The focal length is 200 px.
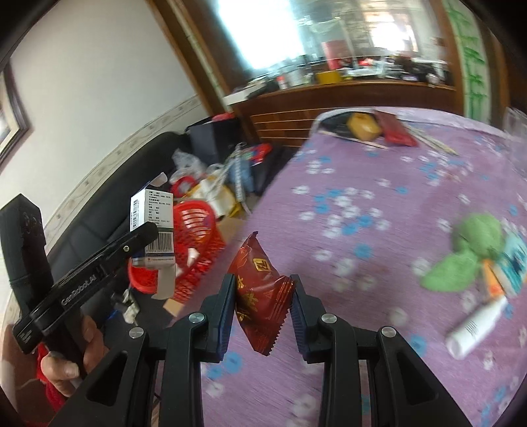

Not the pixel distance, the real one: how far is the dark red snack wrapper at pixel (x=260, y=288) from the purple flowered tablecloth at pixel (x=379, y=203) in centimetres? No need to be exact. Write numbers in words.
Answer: Twenty-five centimetres
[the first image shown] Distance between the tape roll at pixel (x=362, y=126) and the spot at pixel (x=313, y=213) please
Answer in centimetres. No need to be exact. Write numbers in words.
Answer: Twenty-six centimetres
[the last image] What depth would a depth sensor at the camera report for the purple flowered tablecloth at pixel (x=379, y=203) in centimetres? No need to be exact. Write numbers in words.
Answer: Twenty-seven centimetres
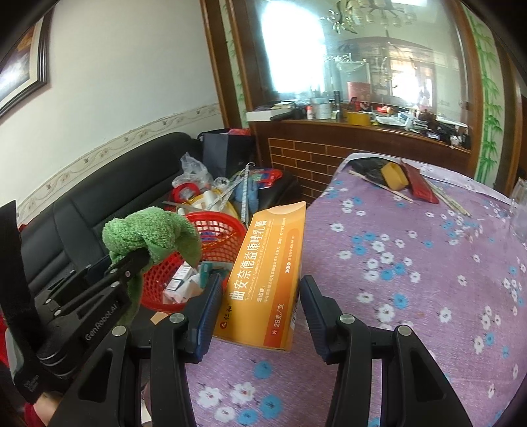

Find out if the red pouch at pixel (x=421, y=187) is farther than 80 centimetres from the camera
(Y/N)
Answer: N
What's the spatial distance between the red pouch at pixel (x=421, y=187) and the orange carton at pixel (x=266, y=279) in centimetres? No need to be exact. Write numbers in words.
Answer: Forty-eight centimetres
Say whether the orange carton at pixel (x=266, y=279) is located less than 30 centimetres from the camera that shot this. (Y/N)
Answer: Y
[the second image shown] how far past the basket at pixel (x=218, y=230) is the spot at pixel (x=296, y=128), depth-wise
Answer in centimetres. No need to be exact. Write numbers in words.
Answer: Fifty-six centimetres
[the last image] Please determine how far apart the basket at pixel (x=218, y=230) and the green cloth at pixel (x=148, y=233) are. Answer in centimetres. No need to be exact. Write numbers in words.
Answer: Twenty-one centimetres
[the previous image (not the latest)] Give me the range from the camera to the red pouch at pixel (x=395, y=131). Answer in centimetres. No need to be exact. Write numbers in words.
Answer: Thirty-four centimetres
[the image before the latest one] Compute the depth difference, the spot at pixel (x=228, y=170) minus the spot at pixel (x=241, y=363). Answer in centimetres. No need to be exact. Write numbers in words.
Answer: Eighty-four centimetres
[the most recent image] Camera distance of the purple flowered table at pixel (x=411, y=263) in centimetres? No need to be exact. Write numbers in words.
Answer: Twenty-four centimetres
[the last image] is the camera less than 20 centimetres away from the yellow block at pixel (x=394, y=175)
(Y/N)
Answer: N
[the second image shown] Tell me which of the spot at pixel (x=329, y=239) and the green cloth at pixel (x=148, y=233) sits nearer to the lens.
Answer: The green cloth at pixel (x=148, y=233)
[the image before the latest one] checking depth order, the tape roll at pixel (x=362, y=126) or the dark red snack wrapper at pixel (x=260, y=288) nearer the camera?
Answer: The dark red snack wrapper
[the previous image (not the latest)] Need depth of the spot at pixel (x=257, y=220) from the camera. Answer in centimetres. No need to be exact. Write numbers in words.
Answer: Thirty-four centimetres
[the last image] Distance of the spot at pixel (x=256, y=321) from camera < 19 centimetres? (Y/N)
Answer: Y
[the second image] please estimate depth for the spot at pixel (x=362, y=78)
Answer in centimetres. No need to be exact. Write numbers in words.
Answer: Sixty-nine centimetres
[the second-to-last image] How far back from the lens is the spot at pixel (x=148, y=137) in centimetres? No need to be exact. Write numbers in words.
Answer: One hundred seventeen centimetres
